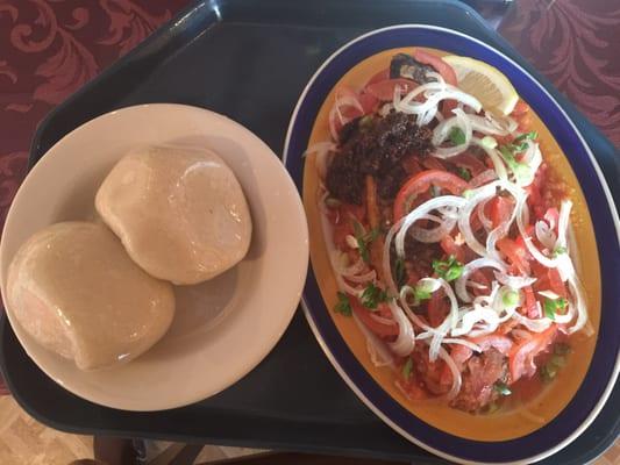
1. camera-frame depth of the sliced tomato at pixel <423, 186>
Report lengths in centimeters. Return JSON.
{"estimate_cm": 52.4}
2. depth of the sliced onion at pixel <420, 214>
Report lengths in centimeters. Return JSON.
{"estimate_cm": 51.9}
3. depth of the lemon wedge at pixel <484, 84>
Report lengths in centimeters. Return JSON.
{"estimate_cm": 56.9}
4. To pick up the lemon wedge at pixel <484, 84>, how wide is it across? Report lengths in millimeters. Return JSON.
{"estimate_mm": 25}
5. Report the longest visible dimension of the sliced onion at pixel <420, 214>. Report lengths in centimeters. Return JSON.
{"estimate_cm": 5.3}
